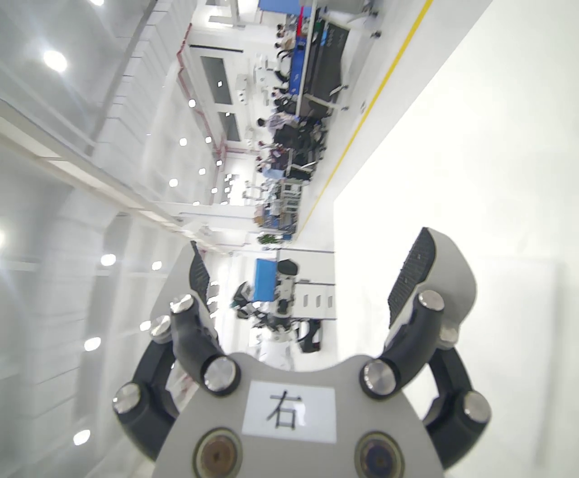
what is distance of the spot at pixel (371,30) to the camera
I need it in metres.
around 2.167 metres

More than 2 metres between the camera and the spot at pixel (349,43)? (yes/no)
yes

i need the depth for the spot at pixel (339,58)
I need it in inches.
around 99.3 inches

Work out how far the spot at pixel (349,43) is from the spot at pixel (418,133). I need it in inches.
around 152.1 inches

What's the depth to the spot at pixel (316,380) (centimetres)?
around 5.7 centimetres

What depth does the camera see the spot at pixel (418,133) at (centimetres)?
around 37.8 centimetres

